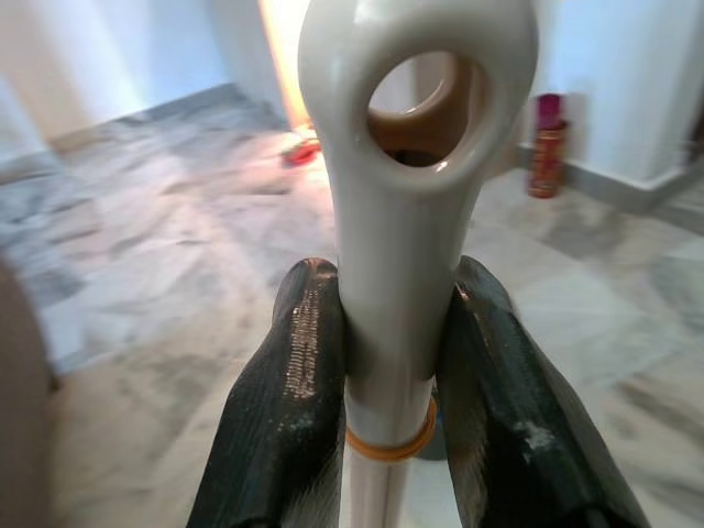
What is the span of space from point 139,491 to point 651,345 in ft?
3.56

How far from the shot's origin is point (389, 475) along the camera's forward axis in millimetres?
120

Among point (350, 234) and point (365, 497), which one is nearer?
point (350, 234)

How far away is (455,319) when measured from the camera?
7.7cm

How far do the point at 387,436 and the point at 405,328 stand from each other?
36mm

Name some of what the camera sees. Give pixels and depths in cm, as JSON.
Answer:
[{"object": "broom handle", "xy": [398, 220], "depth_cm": 6.2}]

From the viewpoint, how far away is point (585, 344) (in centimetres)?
96.9

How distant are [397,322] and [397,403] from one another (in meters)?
0.03

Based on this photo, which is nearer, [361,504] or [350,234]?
[350,234]

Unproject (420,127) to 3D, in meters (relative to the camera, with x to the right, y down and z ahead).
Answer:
(0.009, -0.019, 0.064)

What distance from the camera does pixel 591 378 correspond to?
35.91 inches

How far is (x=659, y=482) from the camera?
2.664 feet

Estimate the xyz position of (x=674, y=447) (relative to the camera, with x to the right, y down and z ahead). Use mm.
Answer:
(590, 341, 830)

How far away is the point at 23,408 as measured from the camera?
0.81 m

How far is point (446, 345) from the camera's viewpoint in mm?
83

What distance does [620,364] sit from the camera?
92.6 centimetres

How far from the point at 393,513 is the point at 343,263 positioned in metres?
0.10
